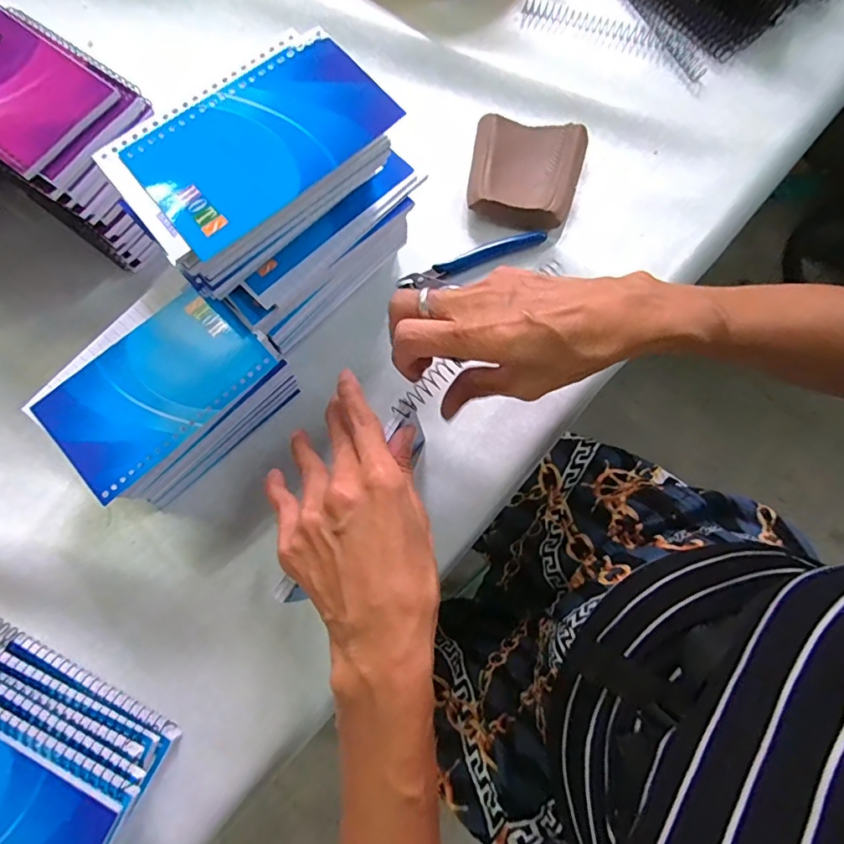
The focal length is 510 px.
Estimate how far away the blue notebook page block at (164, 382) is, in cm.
31.1
